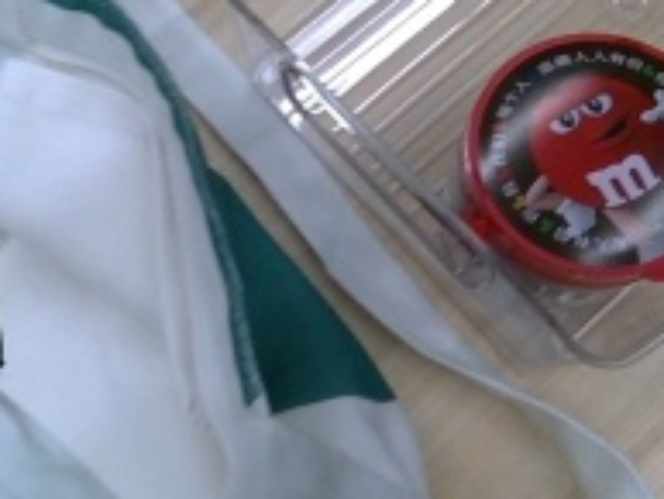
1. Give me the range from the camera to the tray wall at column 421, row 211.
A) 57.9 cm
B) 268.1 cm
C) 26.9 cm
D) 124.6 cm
C) 26.9 cm
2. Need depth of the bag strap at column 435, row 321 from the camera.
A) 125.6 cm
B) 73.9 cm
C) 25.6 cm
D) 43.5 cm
C) 25.6 cm
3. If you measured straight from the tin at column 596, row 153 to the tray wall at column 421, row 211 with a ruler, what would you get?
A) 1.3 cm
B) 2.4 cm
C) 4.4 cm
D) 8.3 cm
D) 8.3 cm
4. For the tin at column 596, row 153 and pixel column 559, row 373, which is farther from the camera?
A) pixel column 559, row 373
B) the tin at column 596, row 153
A) pixel column 559, row 373
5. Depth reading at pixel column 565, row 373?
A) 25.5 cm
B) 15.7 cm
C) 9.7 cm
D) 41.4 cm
A) 25.5 cm
